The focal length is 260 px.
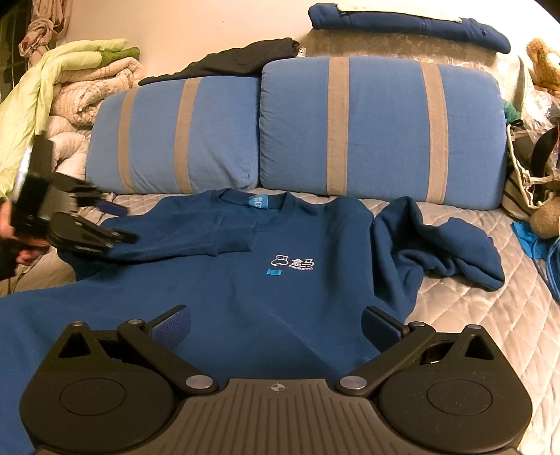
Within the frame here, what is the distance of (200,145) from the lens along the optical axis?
589 millimetres

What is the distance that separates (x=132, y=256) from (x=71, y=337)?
361 mm

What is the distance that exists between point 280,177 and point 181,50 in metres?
0.783

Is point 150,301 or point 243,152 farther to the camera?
point 243,152

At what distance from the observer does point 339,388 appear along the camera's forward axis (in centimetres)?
5.3

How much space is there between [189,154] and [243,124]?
0.153 m

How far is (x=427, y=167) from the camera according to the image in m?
0.459

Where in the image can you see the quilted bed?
(490, 315)

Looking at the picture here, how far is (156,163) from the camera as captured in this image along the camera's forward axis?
626mm

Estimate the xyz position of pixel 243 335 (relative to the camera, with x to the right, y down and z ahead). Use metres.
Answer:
(-0.034, 0.093, 0.255)

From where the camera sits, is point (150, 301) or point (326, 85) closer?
point (150, 301)

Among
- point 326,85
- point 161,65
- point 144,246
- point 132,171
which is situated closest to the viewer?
point 144,246

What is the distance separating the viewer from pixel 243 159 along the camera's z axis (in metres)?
0.588

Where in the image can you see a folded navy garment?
(403,21)

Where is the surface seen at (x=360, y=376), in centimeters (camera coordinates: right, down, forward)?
(2.1, 3.3, 5.6)

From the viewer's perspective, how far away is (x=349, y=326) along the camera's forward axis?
0.804 ft

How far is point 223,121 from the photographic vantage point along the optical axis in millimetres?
571

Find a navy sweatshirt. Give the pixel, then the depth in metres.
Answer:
(244, 298), 0.308 metres

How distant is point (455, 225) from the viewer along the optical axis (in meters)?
0.283

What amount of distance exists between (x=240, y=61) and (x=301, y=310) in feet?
2.092

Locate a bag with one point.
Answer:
[524,175]
